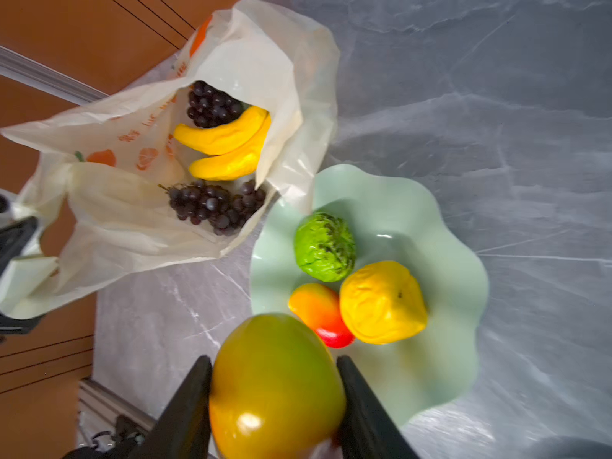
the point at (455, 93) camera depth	27.8 centimeters
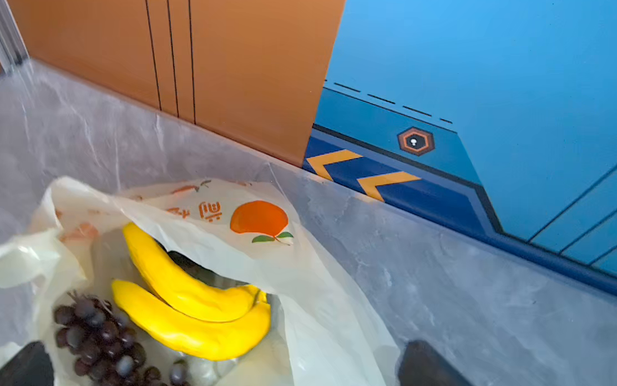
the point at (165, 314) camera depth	39.3 centimeters
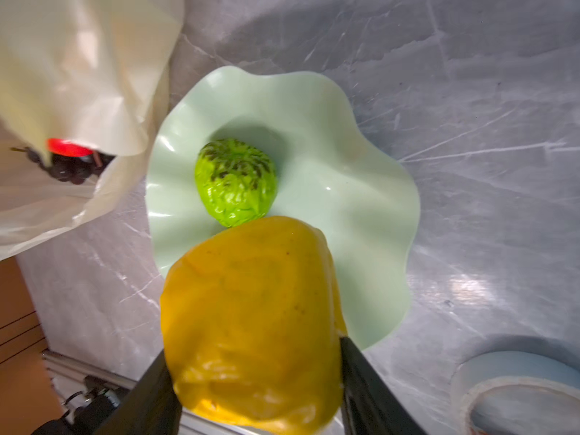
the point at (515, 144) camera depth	17.4 centimeters
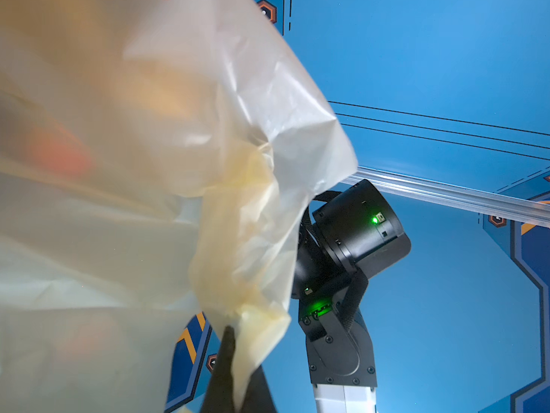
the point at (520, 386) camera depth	71.3 centimeters
